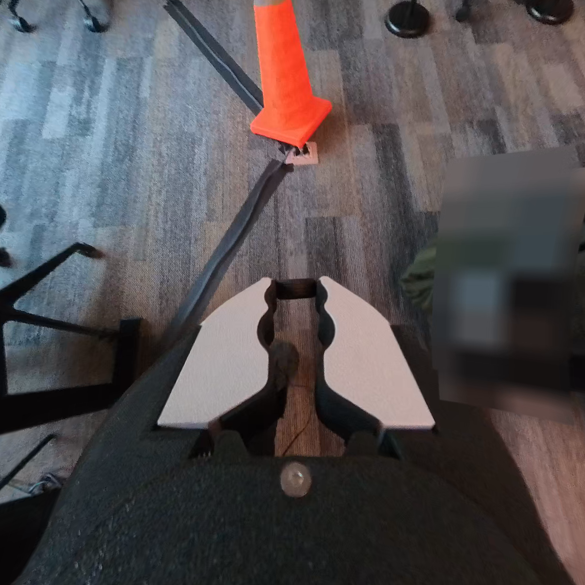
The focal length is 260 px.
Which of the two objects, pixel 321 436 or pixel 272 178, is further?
pixel 272 178

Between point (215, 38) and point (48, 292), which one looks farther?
point (215, 38)

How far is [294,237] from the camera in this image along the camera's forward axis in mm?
1157

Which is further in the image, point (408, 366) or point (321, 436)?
point (321, 436)

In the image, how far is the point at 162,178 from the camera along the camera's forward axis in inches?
48.98

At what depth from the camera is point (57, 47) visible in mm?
1502

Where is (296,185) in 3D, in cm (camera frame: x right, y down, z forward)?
(1.9, -49.6, 122.0)

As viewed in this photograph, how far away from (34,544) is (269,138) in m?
1.521

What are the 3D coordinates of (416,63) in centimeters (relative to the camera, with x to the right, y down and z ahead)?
(66.3, -121.5, 139.6)

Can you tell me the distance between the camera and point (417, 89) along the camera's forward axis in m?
1.352

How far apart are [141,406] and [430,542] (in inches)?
2.66

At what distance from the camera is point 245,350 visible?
8.4 centimetres

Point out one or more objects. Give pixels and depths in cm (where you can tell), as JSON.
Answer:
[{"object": "black cable cover", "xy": [231, 245]}, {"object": "orange traffic cone", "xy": [285, 83], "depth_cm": 106.4}]

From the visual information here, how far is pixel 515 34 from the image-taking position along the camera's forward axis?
143.5 cm

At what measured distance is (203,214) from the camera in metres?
1.192

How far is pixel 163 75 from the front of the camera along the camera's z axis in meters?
1.412

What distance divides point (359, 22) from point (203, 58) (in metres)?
0.896

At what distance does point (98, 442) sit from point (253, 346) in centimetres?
4.4
